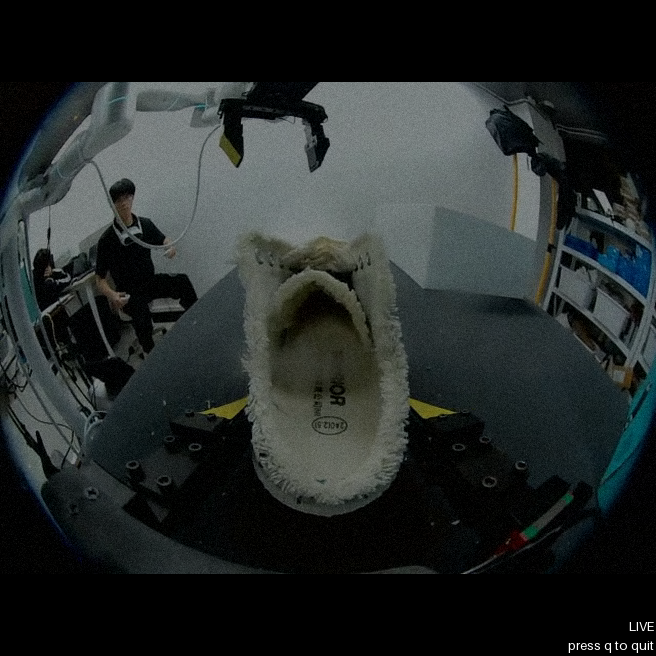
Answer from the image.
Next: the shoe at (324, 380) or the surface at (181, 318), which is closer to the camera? The shoe at (324, 380)
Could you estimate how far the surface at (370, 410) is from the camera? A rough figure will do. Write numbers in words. Eleven centimetres
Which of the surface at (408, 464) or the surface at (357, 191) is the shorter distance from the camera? The surface at (408, 464)
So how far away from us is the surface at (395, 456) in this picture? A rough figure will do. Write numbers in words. Seven centimetres
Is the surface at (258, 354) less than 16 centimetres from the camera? Yes
